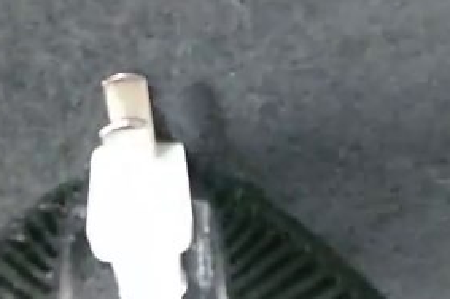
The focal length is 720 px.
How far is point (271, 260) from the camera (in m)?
0.103
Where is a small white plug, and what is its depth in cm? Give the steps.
Location: (150, 190)
Endpoints: (86, 219), (191, 226)
Size in the image = √((191 - 86)² + (226 - 219)²) = 105 px
True size ≈ 1.7 cm
Distance from the camera = focal length · true size / size in the image = 720 · 1.7 / 105 = 11.7 cm
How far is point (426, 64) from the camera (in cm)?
12.8
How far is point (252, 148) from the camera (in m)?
0.140
